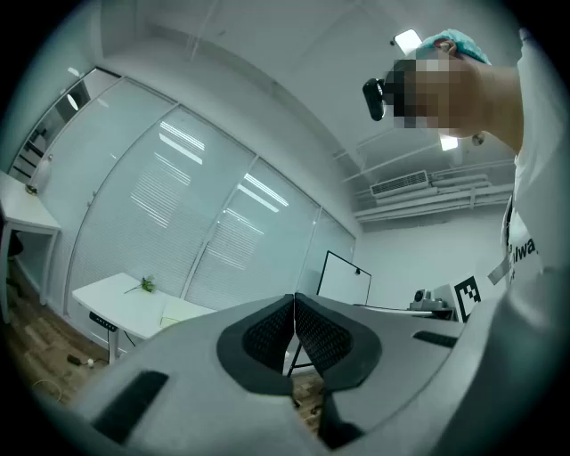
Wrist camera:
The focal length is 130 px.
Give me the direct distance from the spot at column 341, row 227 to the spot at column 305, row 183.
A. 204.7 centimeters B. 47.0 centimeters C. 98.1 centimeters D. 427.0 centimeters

C

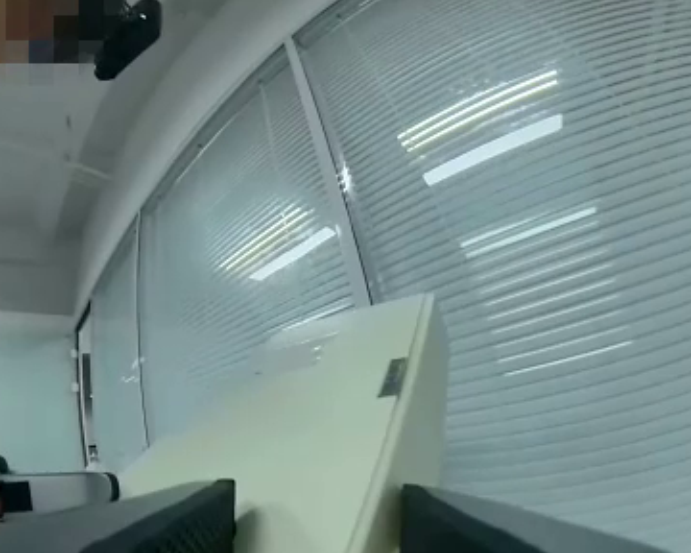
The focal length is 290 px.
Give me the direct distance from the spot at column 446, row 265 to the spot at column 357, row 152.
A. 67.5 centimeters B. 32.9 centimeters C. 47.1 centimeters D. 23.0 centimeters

B

